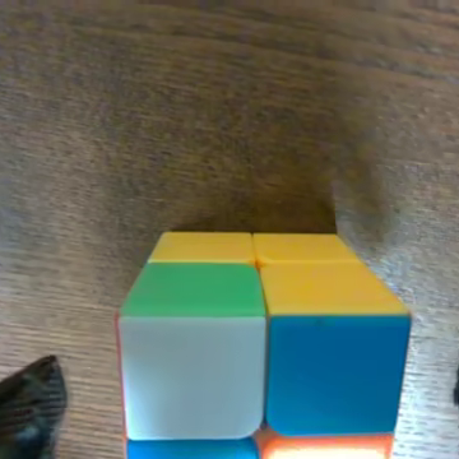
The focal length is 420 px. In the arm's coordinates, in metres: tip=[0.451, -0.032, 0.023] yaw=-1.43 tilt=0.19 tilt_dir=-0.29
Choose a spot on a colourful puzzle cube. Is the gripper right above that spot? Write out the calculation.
Colourful puzzle cube: at (264, 338)
Where the gripper would land: (249, 379)
Error right in the image ≈ 0.001 m
Error up in the image ≈ 0.022 m
Image right, in the arm's axes = (cos(yaw), sin(yaw)) = (cos(-1.43), sin(-1.43)) = (0.140, -0.990)
Image up, in the arm's axes = (-sin(yaw), cos(yaw)) = (0.990, 0.140)
Move = error right · image right + error up · image up = 0.001 · (0.140, -0.990) + 0.022 · (0.990, 0.140) = (0.022, 0.002) m
New position = tip + move = (0.451, -0.032) + (0.022, 0.002) = (0.473, -0.030) m
Length of the move = √(0.022² + 0.002²) = 0.022 m
Lined up (within 0.02 m)? 0.022 ≥ 0.02, so no
